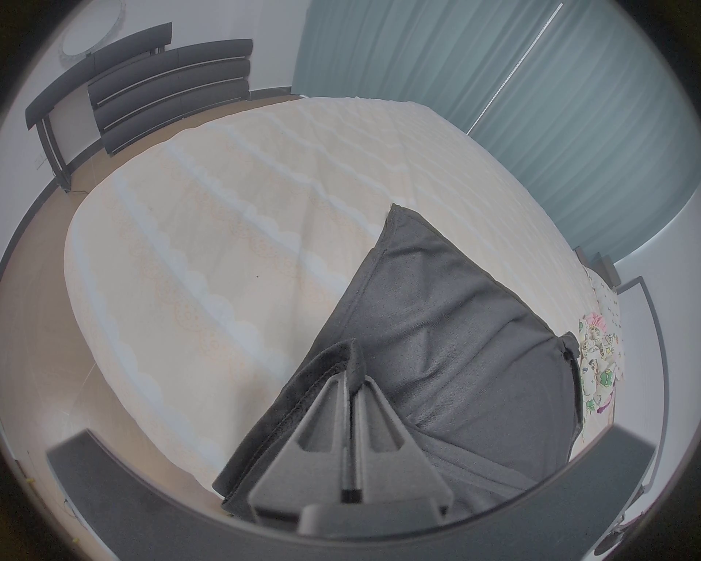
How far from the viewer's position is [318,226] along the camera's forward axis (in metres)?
0.176

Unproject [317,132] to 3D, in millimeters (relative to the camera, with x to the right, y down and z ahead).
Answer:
(-53, -248, 265)

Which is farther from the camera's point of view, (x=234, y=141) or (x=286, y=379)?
(x=234, y=141)

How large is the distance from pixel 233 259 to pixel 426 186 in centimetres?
29.8

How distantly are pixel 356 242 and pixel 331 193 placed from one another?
0.071m

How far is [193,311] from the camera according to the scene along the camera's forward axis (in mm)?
110

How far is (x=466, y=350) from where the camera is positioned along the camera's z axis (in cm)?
15.5

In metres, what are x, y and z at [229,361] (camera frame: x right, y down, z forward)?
(-0.079, 0.053, 0.106)

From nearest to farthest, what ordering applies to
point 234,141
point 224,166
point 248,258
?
point 248,258, point 224,166, point 234,141

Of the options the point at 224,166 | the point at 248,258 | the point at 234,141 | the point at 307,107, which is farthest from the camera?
the point at 307,107

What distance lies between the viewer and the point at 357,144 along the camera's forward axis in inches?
11.21

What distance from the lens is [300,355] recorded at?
0.123 m

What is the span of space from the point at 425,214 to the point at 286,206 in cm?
17.8

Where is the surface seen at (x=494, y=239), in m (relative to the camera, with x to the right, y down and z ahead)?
(0.264, -0.076, 0.289)

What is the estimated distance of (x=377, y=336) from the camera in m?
0.137

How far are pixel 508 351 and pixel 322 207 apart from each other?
0.271 meters

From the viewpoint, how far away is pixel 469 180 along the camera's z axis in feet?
1.248

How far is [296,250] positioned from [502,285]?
10.52 inches

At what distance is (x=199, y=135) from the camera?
0.583 ft

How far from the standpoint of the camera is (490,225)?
0.304 meters

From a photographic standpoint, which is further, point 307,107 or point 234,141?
point 307,107

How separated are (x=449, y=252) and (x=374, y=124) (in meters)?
0.366

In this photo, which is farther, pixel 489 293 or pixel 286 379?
pixel 489 293
